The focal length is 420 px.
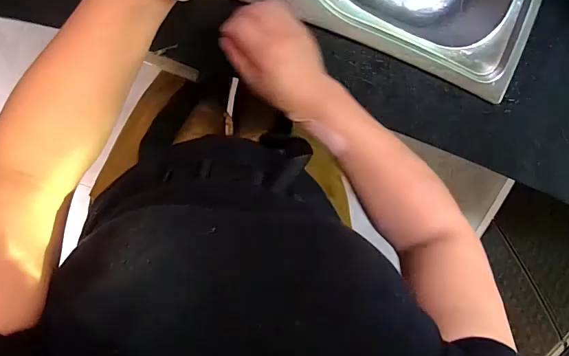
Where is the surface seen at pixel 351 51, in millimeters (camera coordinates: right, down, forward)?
(85, -148, 486)

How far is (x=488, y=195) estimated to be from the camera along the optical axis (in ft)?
4.445

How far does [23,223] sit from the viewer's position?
0.226m

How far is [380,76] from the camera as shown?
50.2 cm

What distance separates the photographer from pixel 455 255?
313mm

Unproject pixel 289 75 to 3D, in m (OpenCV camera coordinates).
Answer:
(0.007, -0.095, 0.388)

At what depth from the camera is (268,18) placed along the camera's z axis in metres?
0.385

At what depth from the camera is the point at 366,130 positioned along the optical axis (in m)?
0.406

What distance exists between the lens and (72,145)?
0.886ft

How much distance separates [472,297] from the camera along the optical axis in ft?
0.920

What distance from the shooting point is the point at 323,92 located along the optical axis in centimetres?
40.5
